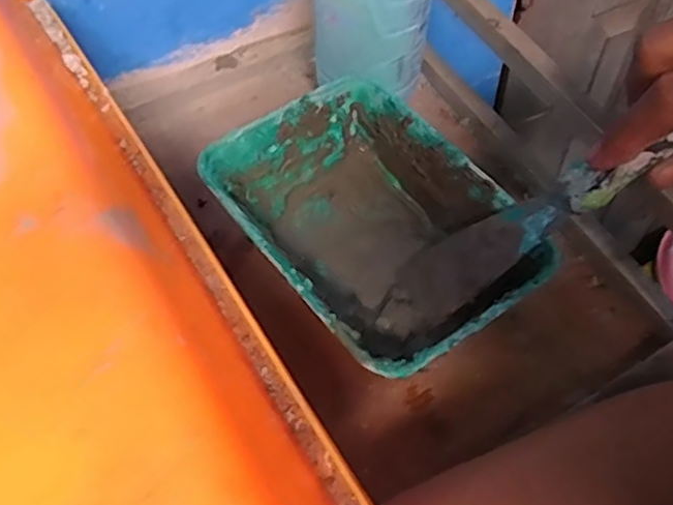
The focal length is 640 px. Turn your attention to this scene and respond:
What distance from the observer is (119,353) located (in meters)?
0.17

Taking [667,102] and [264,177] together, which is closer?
[667,102]

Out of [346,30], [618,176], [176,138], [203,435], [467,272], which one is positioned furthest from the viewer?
[176,138]

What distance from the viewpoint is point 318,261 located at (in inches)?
13.74

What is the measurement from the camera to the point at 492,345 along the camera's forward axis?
32.0cm

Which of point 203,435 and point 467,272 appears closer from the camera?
point 203,435

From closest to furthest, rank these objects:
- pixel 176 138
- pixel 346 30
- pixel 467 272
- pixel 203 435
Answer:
pixel 203 435
pixel 467 272
pixel 346 30
pixel 176 138

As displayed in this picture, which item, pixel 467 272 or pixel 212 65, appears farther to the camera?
pixel 212 65

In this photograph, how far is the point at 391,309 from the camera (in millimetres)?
318

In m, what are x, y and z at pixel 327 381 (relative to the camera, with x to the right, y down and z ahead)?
(-0.004, 0.065, 0.325)

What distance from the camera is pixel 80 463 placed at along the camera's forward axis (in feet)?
0.51

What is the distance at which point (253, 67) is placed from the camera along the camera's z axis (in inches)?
16.79

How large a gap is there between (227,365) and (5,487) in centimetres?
5.9

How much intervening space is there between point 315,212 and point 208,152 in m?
0.07

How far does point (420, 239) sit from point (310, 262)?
0.200ft

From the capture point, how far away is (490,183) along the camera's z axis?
32.2 cm

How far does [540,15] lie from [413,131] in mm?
314

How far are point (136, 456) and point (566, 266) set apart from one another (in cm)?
27.2

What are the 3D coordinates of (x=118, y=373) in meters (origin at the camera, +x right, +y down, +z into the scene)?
(-0.052, 0.029, 0.163)

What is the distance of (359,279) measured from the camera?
342mm

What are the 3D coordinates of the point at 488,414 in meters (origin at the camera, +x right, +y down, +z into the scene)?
(0.073, 0.077, 0.296)

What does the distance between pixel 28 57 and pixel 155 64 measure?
0.536 feet

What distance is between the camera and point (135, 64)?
0.41 meters
